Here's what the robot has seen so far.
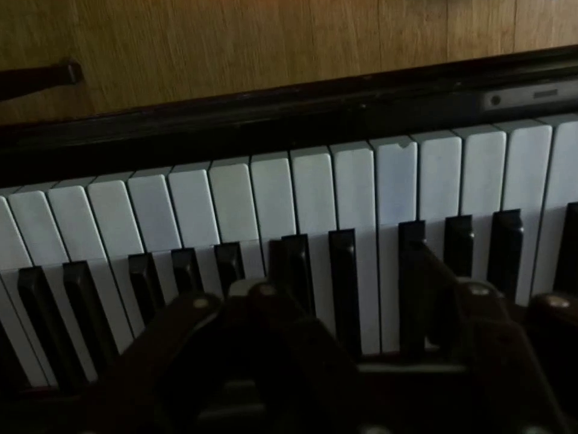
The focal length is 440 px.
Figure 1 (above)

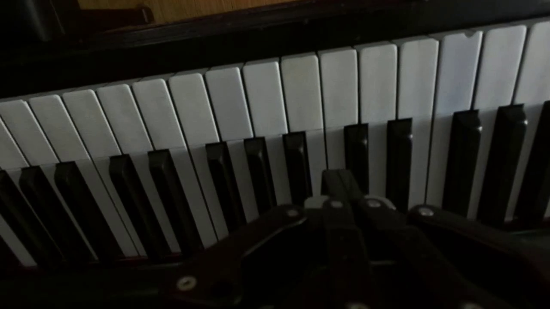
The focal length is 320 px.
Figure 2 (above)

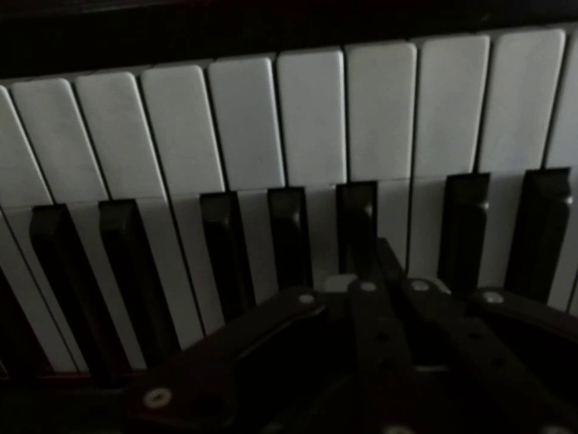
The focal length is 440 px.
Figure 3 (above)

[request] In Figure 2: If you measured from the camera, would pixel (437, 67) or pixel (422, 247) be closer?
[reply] I'd say pixel (422, 247).
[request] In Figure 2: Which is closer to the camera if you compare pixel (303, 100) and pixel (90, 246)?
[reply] Should be pixel (303, 100).
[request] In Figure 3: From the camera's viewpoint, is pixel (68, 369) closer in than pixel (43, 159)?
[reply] No
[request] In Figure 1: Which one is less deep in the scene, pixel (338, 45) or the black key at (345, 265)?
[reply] That's the black key at (345, 265).
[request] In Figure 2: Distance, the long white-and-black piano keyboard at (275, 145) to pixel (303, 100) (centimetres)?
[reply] Around 3.6 centimetres, point to point.
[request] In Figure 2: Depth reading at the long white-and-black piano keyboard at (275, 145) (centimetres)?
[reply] It's roughly 21.4 centimetres from the lens.
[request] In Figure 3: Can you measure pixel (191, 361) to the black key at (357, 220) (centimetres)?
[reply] 9.0 centimetres or so.
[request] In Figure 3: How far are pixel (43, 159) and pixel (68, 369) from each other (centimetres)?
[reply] ~11.6 centimetres
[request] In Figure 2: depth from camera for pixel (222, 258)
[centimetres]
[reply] About 9.5 centimetres from the camera.
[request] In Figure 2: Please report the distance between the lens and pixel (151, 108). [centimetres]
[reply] It's about 20.4 centimetres away.
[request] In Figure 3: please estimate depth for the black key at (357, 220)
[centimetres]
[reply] It's about 16.6 centimetres away.
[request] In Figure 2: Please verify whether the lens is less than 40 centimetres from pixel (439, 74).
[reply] Yes
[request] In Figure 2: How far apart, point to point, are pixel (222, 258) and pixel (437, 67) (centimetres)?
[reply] Around 16.7 centimetres, point to point.
